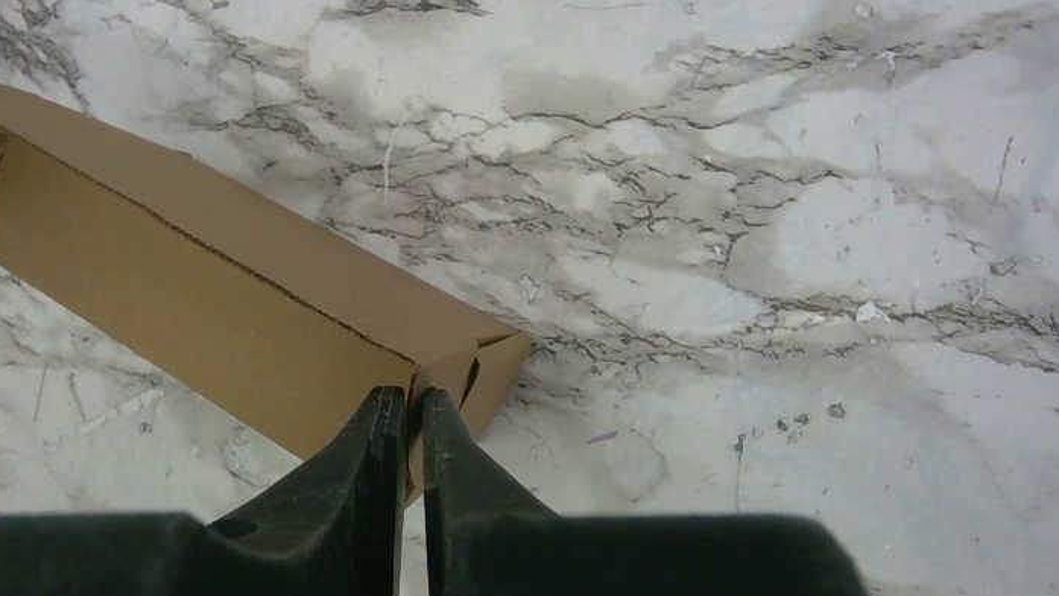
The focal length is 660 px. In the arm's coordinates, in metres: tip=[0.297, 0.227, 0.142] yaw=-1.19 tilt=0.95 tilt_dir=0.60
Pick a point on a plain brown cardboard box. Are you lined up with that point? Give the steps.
Plain brown cardboard box: at (274, 315)
Going straight down, the gripper lands at: (498, 380)
Offset right in the picture ~ -0.051 m
Offset up in the picture ~ 0.021 m
Picture right, in the arm's axes = (cos(yaw), sin(yaw)) = (cos(-1.19), sin(-1.19)) = (0.372, -0.928)
Picture up, in the arm's axes = (-sin(yaw), cos(yaw)) = (0.928, 0.372)
Move = offset right * picture right + offset up * picture up = -0.051 * (0.372, -0.928) + 0.021 * (0.928, 0.372) = (0.001, 0.055) m
Target = tip + move = (0.297, 0.227) + (0.001, 0.055) = (0.298, 0.282) m
Distance to move = sqrt(0.001**2 + 0.055**2) = 0.055 m
Lined up (within 0.02 m)? 0.055 >= 0.02, so no
